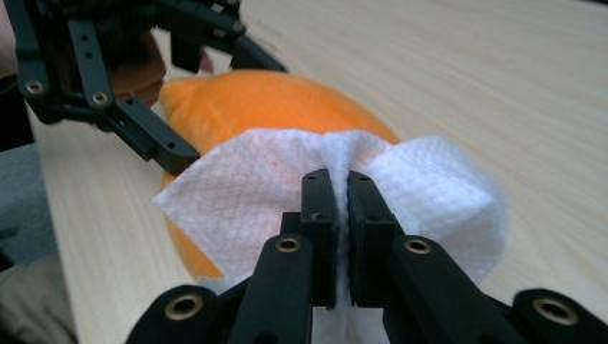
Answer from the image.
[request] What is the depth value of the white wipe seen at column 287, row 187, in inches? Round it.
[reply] 4
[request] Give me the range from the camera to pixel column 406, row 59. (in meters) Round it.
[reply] 0.33
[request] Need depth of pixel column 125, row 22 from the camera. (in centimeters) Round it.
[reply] 16
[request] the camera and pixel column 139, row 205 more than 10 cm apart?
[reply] Yes.
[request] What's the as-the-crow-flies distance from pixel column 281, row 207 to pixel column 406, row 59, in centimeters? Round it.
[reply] 29
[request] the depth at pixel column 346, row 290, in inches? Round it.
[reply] 3
